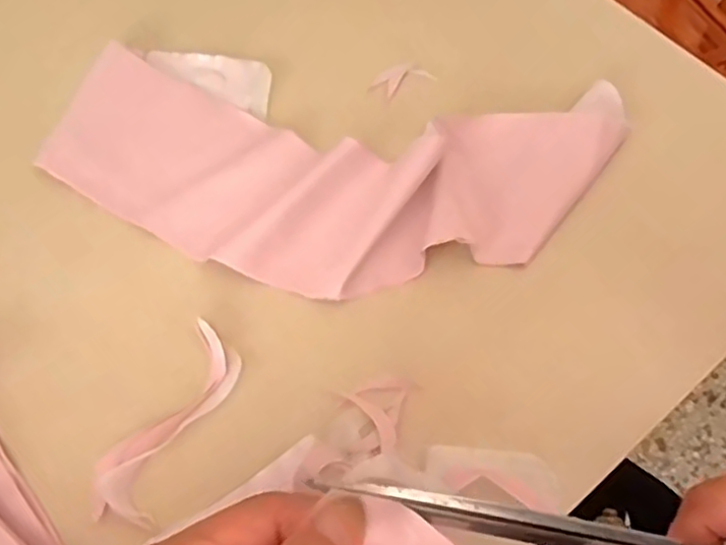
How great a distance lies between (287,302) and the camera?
1.184ft

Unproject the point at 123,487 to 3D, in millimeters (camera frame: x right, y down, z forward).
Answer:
(-117, 105, 314)

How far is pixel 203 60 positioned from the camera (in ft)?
1.446

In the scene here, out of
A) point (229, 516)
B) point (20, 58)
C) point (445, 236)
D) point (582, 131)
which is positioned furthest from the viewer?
point (20, 58)

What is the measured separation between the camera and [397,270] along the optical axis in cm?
36.6

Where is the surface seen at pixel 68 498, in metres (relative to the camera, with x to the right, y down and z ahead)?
(-0.146, 0.112, 0.319)

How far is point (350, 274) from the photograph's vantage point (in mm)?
365

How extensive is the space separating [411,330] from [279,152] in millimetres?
141

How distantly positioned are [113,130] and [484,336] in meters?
0.261

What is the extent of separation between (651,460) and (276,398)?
0.823 metres

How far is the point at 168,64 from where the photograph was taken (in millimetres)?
441

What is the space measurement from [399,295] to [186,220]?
134 millimetres

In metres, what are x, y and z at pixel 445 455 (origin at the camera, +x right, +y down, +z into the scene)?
(0.040, 0.088, 0.311)

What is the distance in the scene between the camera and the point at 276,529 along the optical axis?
0.222 metres

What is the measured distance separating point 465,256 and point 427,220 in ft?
0.099

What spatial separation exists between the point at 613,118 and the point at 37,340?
14.57 inches

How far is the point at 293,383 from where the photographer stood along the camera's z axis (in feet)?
1.132

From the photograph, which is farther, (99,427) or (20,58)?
(20,58)

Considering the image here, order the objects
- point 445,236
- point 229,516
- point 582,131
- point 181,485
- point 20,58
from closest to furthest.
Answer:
point 229,516
point 181,485
point 445,236
point 582,131
point 20,58

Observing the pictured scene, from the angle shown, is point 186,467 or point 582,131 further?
point 582,131

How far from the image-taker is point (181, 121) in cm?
41.1

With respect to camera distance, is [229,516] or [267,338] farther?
[267,338]

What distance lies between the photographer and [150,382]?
34.6 centimetres
